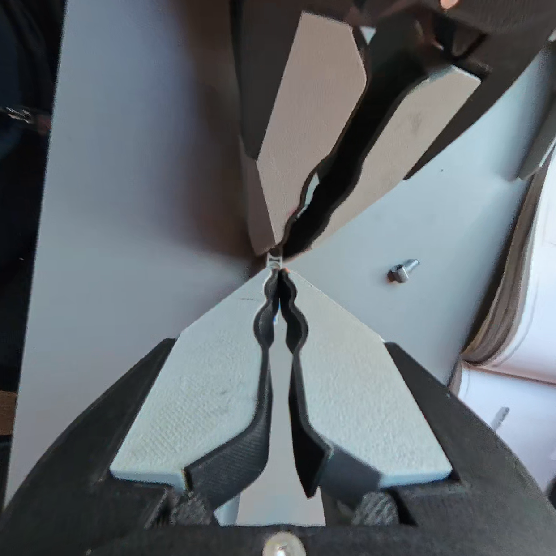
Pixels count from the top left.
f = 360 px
Query: How far does the camera sit from the surface at 488,134? Roughly is fine.
Result: ~0.20 meters.
Query: How far does the camera sit from the surface at 213,234? Roughly is fine.
Result: ~0.17 meters.
Query: How far does the camera sit from the surface at 134,6? Roughly is fine.
Result: ~0.15 meters.
Query: How far does the camera sit from the surface at 228,177? Roughly is fine.
Result: ~0.17 meters.
Query: How far does the camera sit from the surface at 140,346? Roughly is fine.
Result: ~0.17 meters.
Query: How far does the camera sit from the surface at 288,85? Roughly is fine.
Result: ~0.10 meters.
